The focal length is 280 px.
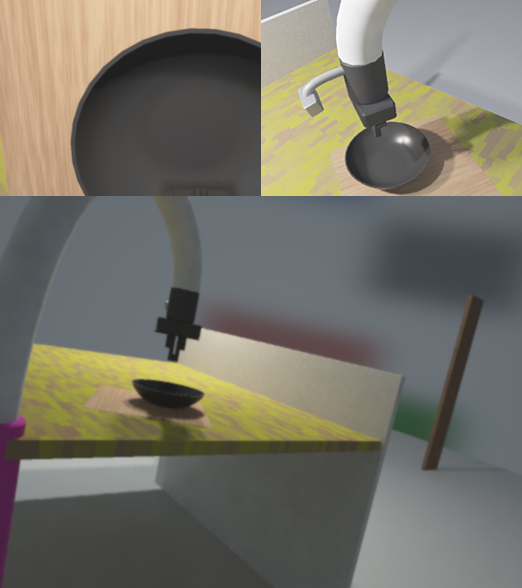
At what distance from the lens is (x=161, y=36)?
0.173 m

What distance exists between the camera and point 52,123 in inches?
10.08

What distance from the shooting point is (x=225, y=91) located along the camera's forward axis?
0.216 m

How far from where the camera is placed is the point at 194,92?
0.727 feet

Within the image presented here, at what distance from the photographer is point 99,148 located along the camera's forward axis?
229 millimetres

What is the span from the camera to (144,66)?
20.5cm

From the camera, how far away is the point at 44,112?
0.254m
